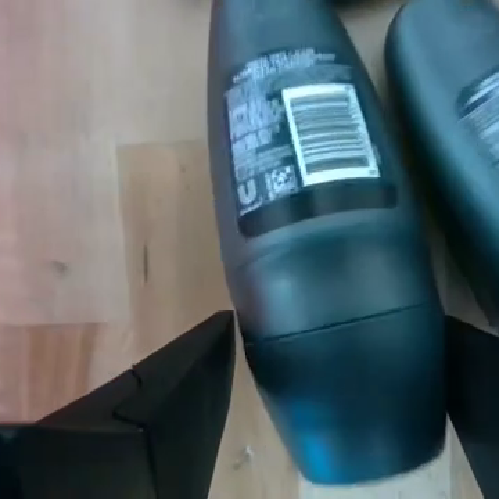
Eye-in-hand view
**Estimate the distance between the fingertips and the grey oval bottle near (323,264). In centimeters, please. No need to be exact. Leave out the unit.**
3

